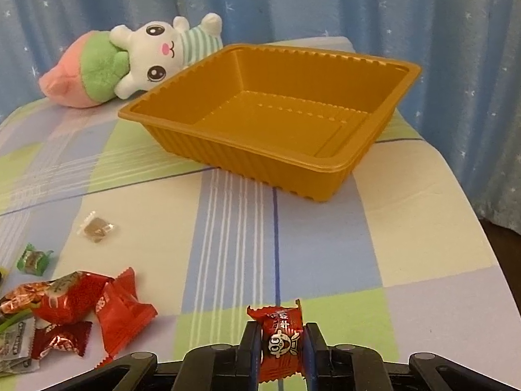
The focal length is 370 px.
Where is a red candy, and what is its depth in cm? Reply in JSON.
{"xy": [280, 323], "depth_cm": 13.8}
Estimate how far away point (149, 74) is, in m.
0.499
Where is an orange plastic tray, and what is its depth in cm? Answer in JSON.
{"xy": [286, 118], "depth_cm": 41.7}
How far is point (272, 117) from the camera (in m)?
0.421
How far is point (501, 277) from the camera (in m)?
0.241
